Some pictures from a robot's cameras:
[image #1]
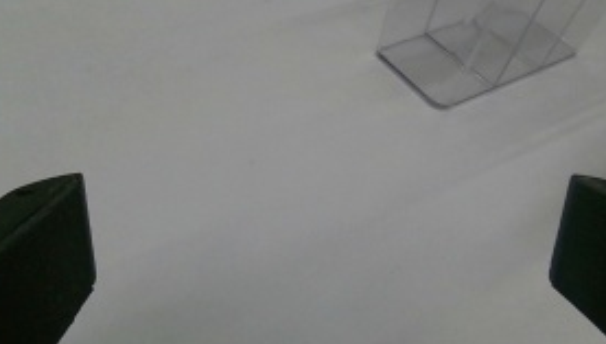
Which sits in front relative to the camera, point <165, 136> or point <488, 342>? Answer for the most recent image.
It looks like point <488, 342> is nearer.
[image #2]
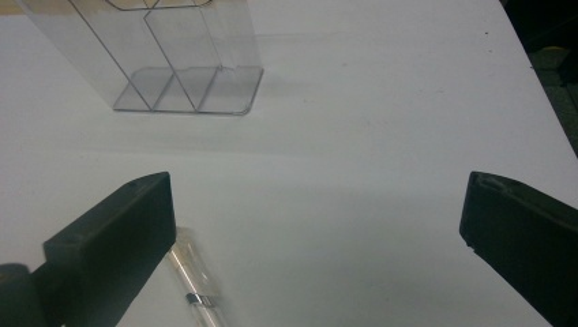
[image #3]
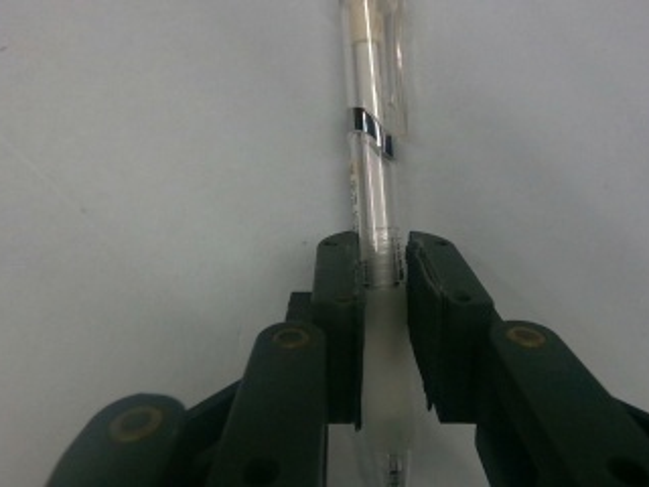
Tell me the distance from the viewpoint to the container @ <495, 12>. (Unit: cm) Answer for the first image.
I'd estimate 21.7 cm.
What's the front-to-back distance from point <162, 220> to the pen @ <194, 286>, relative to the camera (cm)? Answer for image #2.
I'd say 7.9 cm.
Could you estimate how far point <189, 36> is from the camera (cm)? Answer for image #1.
Looks like 27.9 cm.
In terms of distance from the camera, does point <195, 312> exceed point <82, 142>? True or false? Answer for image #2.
False
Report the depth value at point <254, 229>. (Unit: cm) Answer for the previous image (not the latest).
Somewhere near 17.4 cm.
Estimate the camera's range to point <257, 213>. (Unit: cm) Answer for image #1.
20.4 cm, roughly.
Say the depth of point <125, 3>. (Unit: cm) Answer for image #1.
About 29.3 cm from the camera.
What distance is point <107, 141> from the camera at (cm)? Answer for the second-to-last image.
23.7 cm, roughly.
